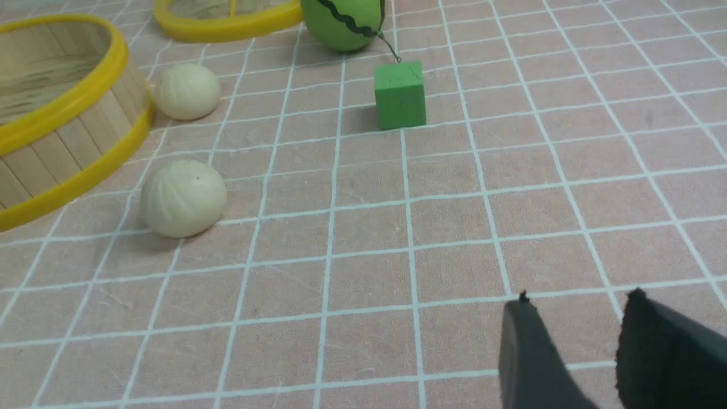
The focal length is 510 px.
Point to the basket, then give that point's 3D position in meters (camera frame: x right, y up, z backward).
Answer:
(117, 110), at (-0.197, 0.080, -0.398)

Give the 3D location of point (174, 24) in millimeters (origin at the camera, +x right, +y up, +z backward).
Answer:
(-218, 207, -567)

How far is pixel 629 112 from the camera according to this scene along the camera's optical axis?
359 millimetres

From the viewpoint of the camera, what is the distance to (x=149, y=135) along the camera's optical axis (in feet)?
1.426

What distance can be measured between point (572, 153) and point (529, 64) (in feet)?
0.391

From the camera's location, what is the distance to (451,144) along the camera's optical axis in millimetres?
364

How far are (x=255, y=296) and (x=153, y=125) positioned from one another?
0.231 meters

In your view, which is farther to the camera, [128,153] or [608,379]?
[128,153]

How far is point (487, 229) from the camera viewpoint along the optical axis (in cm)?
30.1

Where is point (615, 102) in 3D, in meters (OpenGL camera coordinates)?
(0.172, 0.080, -0.369)

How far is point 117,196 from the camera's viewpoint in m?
0.378

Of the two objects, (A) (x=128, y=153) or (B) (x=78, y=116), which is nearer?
(B) (x=78, y=116)

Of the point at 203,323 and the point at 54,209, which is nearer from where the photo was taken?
the point at 203,323

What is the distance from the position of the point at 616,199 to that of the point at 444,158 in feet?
0.362

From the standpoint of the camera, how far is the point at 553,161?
334 mm

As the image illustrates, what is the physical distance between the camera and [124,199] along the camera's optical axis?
1.229ft

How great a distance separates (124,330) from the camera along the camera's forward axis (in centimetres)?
28.8

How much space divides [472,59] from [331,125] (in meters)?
0.139
